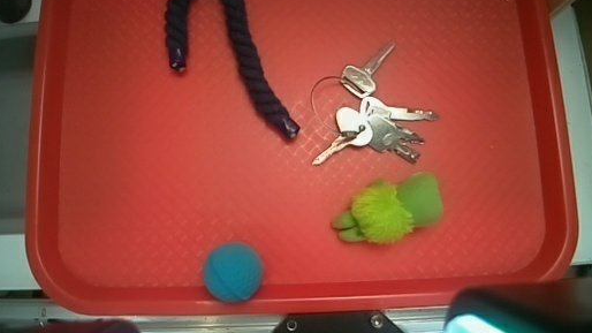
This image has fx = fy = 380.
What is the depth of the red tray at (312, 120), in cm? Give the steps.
Actual span ≈ 41.2 cm
Endpoints: (32, 125), (565, 117)
Span in pixels = √((565 - 32)² + (125 - 117)²) = 533 px
Depth = focal length · actual span / span in pixels = 380 · 41.2 / 533 = 29.4 cm
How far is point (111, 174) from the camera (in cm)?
28.9
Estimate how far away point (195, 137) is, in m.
0.292
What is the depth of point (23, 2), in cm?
29.6
